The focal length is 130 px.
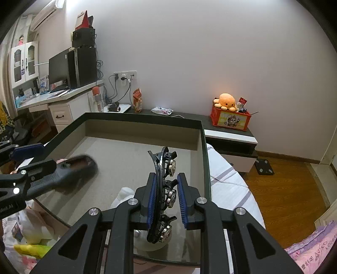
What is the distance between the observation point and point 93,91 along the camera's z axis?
0.90 m

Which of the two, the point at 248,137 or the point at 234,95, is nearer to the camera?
the point at 248,137

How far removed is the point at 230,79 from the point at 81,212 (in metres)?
1.25

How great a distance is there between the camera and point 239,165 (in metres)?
0.97

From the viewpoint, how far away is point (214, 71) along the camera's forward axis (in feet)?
3.06

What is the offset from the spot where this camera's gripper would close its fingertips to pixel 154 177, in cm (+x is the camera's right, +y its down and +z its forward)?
(-1.1, -1.0, -2.4)

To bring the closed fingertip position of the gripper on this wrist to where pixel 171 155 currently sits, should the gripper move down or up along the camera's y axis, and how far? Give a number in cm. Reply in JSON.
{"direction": "up", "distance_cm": 2.6}

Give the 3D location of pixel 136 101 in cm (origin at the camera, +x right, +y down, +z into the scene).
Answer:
(-26.4, -38.8, 110.3)

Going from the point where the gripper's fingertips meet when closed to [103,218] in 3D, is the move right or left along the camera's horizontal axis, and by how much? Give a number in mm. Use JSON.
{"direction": "left", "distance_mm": 37}

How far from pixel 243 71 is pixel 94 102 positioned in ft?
4.44

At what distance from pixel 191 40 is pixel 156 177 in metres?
1.16

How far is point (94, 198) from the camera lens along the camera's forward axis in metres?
0.16

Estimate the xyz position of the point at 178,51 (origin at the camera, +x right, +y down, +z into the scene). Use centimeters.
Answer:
(10.4, -78.4, 88.2)

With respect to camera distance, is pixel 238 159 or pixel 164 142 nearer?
pixel 164 142

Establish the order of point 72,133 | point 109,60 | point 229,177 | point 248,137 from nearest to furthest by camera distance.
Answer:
point 229,177 < point 72,133 < point 248,137 < point 109,60

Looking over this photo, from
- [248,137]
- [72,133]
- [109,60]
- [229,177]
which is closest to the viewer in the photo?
[229,177]

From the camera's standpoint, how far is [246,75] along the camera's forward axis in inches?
34.70

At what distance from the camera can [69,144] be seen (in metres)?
0.23

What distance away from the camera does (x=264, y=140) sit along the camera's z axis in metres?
1.19

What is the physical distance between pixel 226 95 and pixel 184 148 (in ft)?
2.81

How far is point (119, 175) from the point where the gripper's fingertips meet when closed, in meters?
0.10

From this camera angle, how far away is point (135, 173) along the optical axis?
204 mm

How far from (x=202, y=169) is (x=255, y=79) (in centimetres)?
123.0

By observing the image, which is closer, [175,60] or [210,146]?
[210,146]

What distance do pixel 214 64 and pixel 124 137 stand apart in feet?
3.42

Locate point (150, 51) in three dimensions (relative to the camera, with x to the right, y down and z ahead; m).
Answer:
(-0.139, -0.811, 0.907)

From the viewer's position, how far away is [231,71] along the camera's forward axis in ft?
2.95
